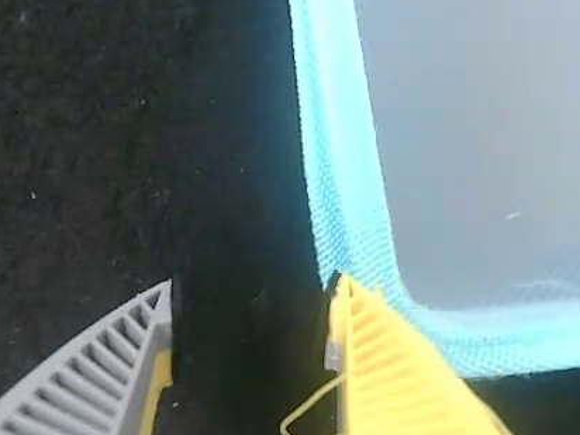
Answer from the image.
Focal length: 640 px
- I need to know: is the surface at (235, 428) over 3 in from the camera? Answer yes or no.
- yes
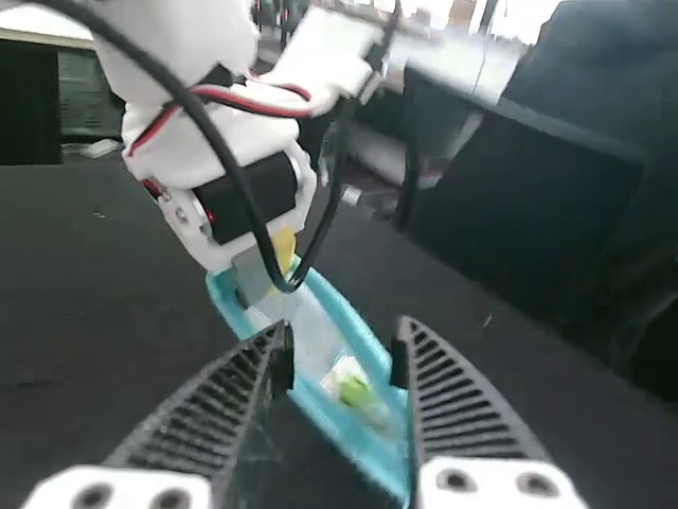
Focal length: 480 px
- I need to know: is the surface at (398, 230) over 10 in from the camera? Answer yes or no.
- yes
